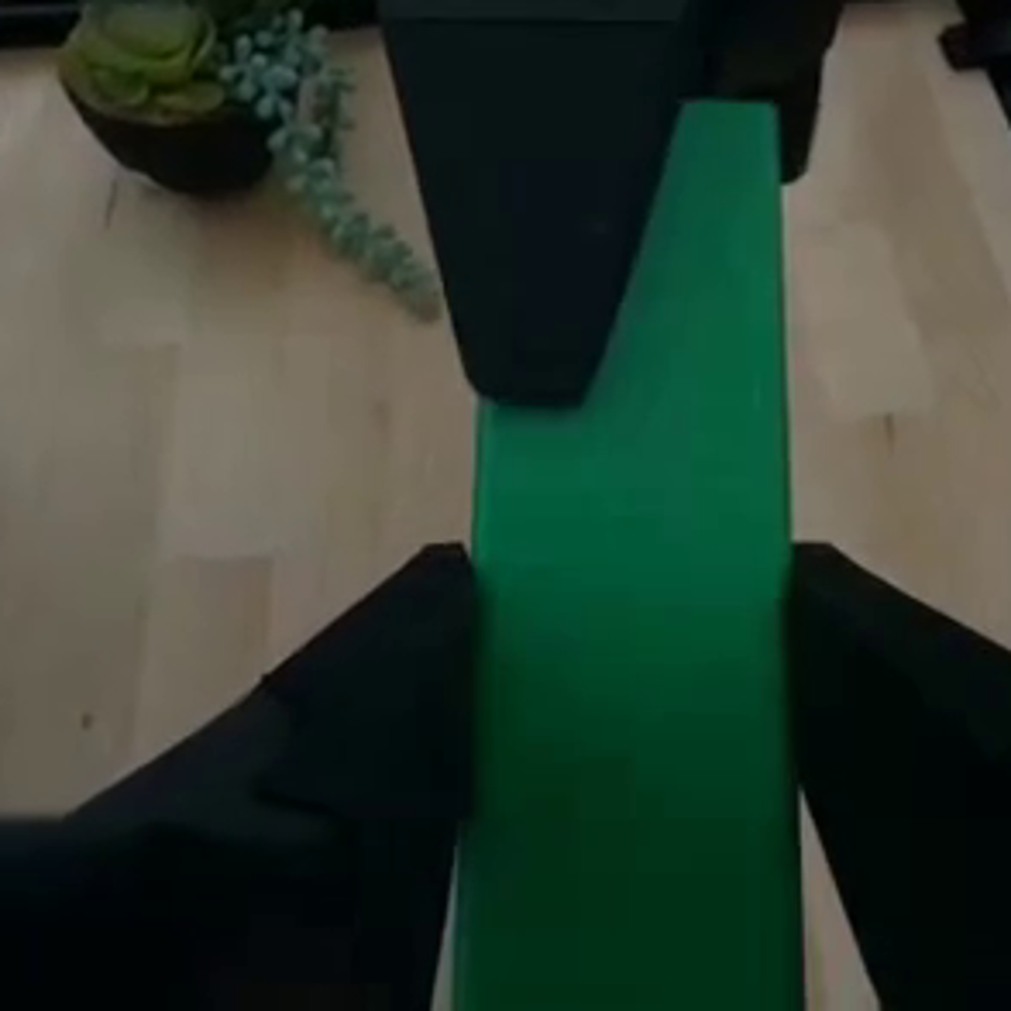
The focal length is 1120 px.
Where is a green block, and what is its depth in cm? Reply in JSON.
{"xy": [631, 875], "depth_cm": 9.7}
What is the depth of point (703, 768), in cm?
9.8
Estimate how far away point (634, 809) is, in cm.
9.7
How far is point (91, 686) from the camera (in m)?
0.377
